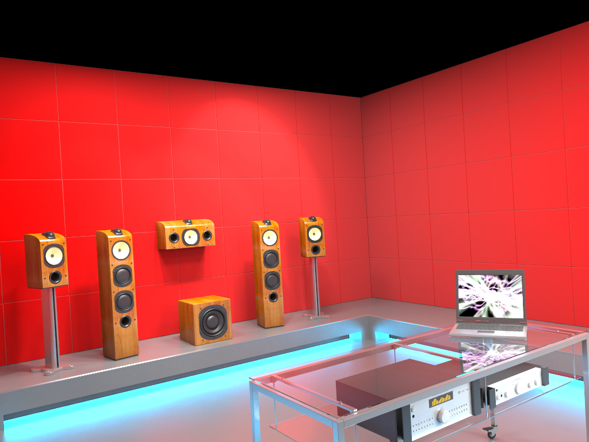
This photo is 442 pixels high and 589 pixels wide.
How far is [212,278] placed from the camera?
16.9ft

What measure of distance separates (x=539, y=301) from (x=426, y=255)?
4.36 feet

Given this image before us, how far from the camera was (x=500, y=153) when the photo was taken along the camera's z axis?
4819 mm

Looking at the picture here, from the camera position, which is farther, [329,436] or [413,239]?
[413,239]

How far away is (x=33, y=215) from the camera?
4.26 meters

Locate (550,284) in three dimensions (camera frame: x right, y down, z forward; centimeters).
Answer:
(225, 55, 449)

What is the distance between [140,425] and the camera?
337cm

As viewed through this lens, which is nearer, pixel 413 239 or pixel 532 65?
pixel 532 65

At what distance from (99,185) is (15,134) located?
77 cm

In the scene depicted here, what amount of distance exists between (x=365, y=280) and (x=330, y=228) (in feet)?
2.78

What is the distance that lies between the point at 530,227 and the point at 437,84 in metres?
1.80

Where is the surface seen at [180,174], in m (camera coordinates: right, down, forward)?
(-1.11, -0.45, 5.00)

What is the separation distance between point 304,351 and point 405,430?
10.6 feet

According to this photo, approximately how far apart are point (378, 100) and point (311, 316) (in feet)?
8.87

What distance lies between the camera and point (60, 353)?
435 centimetres

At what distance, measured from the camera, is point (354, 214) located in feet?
20.5

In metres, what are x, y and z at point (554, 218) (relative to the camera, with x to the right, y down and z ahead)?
(2.26, -0.02, 4.42)

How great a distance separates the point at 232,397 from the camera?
3.79 meters

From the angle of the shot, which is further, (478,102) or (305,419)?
(478,102)

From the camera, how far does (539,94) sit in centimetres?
448

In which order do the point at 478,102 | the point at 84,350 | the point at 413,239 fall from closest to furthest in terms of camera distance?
the point at 84,350
the point at 478,102
the point at 413,239

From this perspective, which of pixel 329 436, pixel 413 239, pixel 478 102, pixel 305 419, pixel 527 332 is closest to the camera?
pixel 329 436

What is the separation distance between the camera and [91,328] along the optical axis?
177 inches
